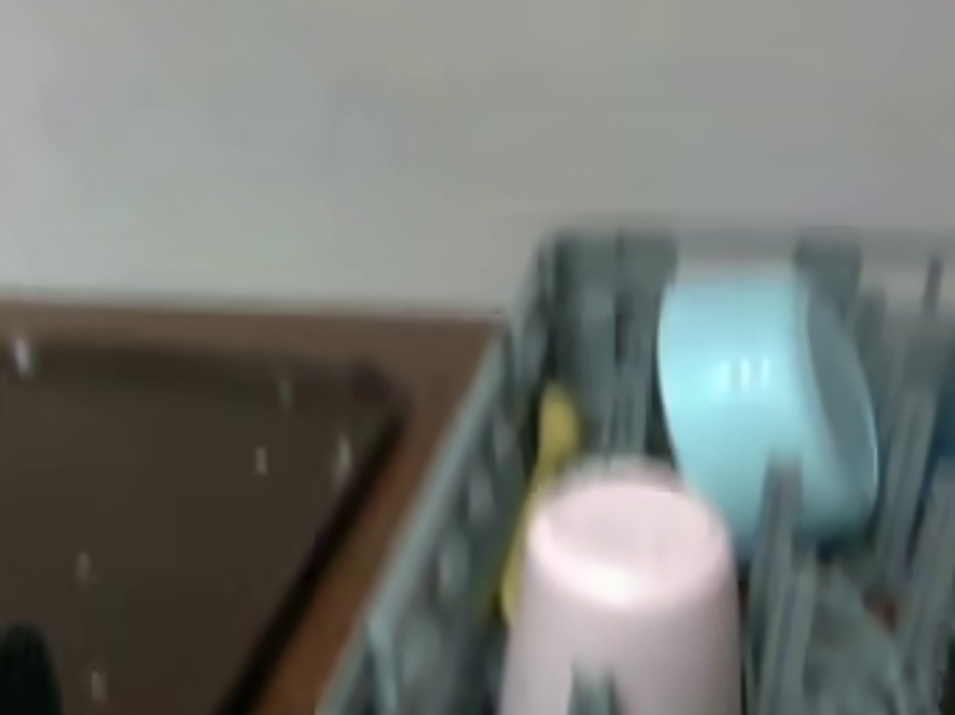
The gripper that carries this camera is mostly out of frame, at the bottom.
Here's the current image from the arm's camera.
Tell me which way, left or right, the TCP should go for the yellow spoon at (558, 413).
right
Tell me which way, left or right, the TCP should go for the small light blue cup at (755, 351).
right
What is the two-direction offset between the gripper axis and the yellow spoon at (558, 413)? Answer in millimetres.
right: 33, down: 129
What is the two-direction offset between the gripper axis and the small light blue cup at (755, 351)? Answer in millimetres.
right: 98, down: 61
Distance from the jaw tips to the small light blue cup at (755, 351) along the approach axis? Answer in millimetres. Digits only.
231
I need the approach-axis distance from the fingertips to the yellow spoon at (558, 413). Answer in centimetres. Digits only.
31.2
